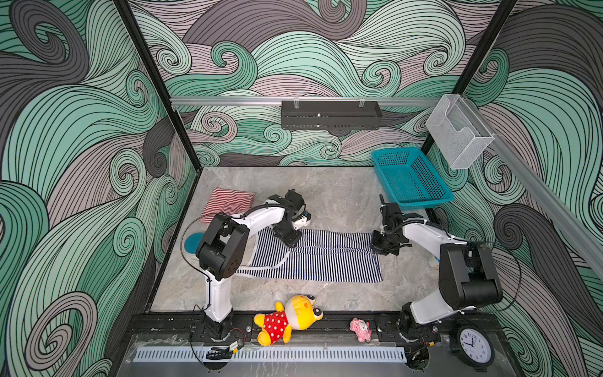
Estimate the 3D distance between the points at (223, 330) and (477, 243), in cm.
68.2
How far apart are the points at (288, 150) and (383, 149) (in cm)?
49.5
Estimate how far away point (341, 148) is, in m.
1.20
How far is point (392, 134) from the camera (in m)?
1.13
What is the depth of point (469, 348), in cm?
69.2
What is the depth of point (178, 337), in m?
0.73
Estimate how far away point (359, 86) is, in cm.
93.9
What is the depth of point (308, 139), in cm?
115.0
